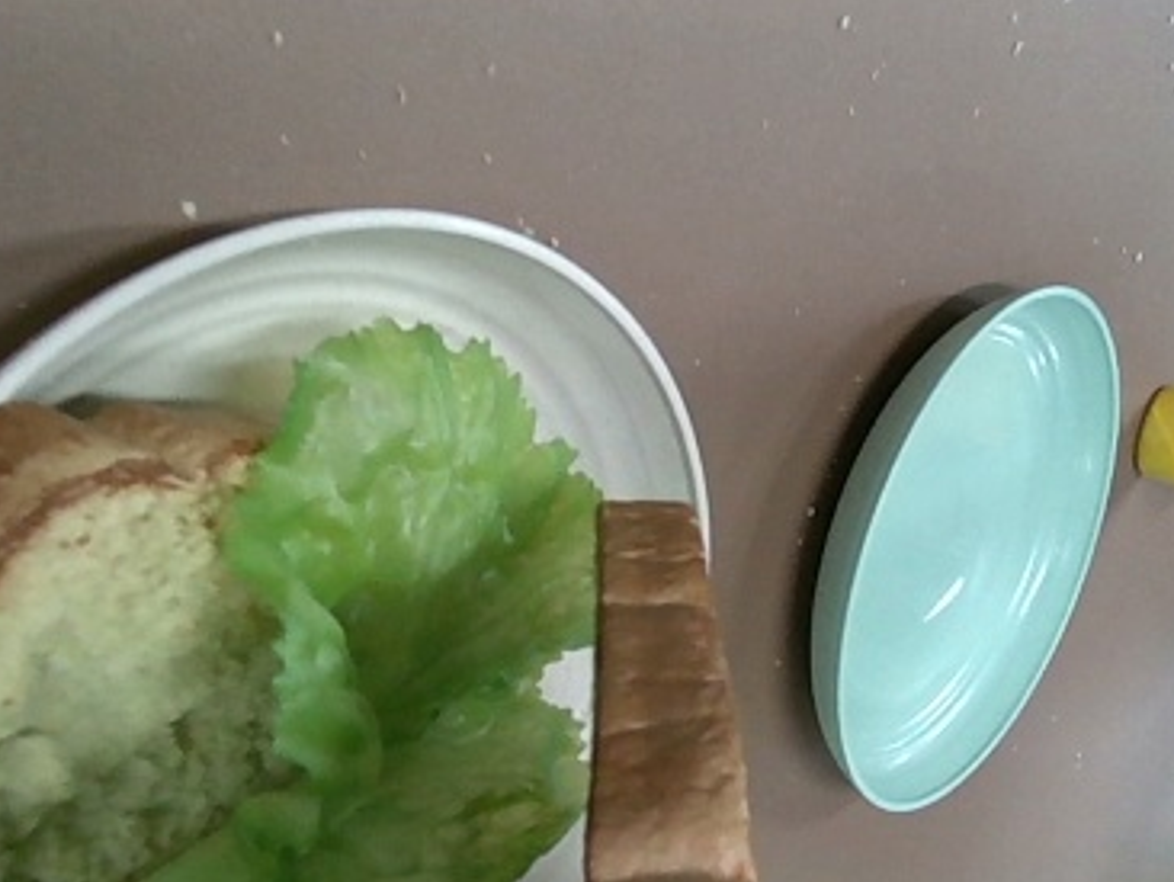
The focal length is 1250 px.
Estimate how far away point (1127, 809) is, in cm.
84.0
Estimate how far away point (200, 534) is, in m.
0.181
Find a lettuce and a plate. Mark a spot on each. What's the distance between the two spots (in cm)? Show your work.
Lettuce: at (408, 534), depth ≈ 20.9 cm
Plate: at (979, 482), depth ≈ 46.1 cm
Gap in the image plane ≈ 14.7 cm
Depth gap = 46.1 − 20.9 = 25.2 cm
Straight-line distance = √(gap in the image plane² + depth gap²) = √(14.7² + 25.2²) = 29.2 cm
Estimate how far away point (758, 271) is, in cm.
32.6
